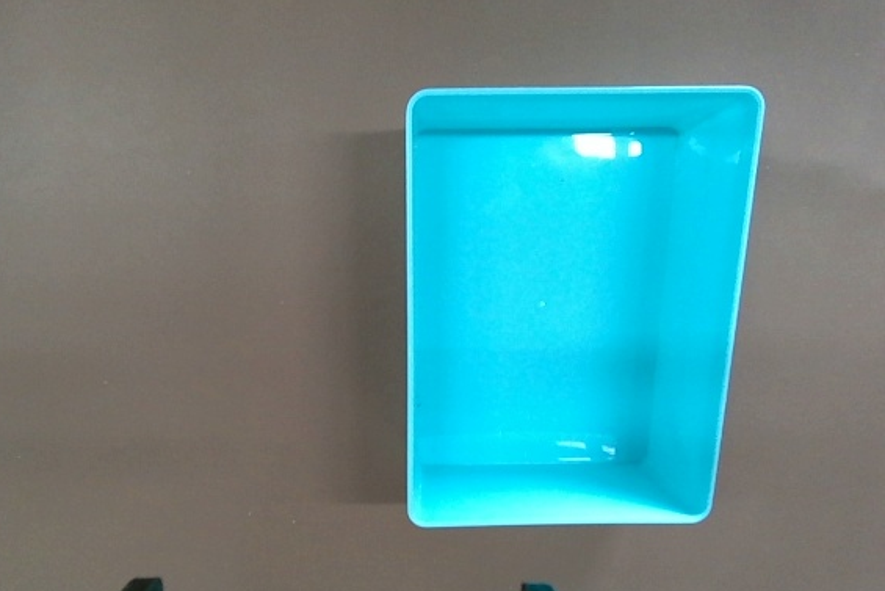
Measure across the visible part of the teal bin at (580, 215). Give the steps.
Actual span ≈ 25.6 cm
Opposite edges: (410, 307), (737, 305)
Apparent span = sqrt((737 - 410)^2 + (307 - 305)^2) = 327 px
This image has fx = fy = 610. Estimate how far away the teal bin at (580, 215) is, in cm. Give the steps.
Distance = focal length * actual span / apparent span = 610 * 25.6 / 327 = 47.8 cm
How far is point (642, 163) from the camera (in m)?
0.511
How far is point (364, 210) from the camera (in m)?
0.519
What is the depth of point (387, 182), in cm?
51.3
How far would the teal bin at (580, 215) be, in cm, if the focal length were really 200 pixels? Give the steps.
Distance = focal length * actual span / apparent span = 200 * 25.6 / 327 = 15.7 cm
